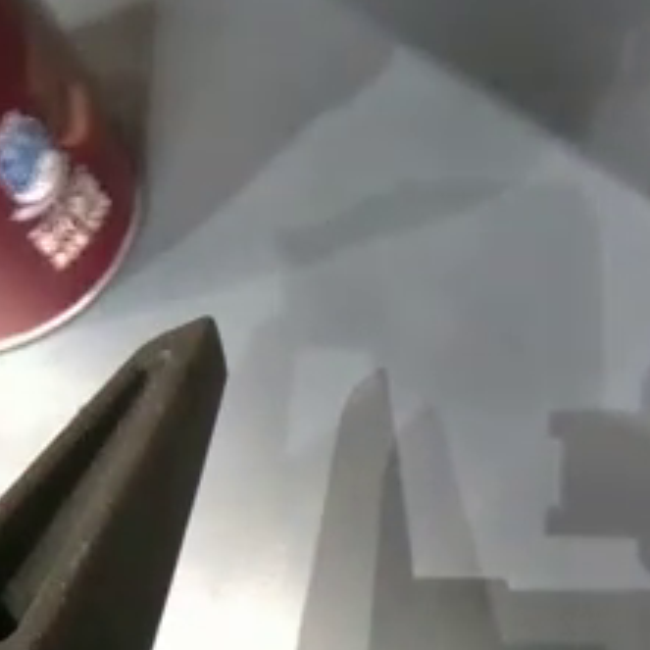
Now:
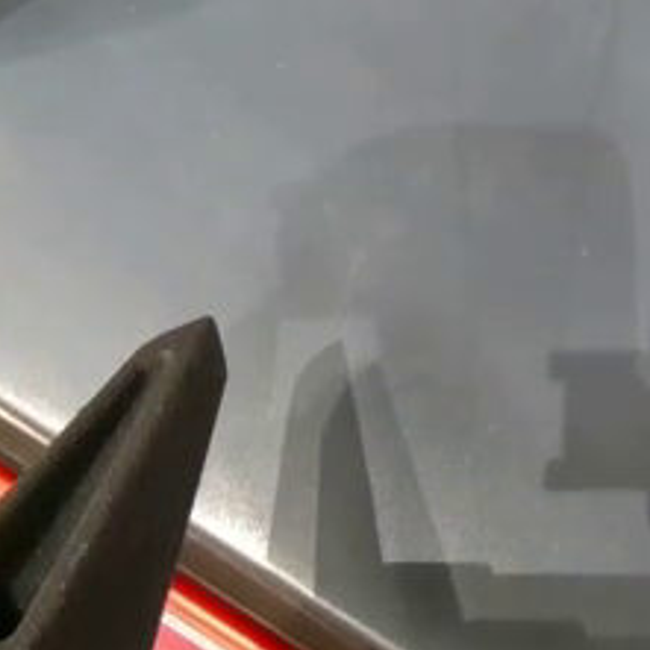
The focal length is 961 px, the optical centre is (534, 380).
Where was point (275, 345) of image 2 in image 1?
[388, 593]
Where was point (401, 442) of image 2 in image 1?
out of view
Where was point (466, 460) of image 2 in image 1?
out of view
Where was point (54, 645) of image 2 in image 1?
on the gripper
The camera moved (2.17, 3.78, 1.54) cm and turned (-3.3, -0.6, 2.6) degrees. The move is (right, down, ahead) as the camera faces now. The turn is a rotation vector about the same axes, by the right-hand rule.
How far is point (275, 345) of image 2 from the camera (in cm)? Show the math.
Match in image 1: (388, 593)
Lens distortion: small
Corrected for the turn = (388, 593) rotated by (3.3, 0.6, -2.6) degrees = (408, 541)
Shift in y = 541 - 345 = 196 px
Pixels from centre = 541 - 380 = 161 px
Depth = (focal length × move down - pixels from centre × move ahead) / shift = (961 × 3.78 - 161 × 1.54) / 196 = (3632.58 - 247.94) / 196 = 3384.64 / 196 = 17.3 cm
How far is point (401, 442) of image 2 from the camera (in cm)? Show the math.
Match in image 1: out of view, so can't triangulate
Estimated depth ≈ 16.7 cm
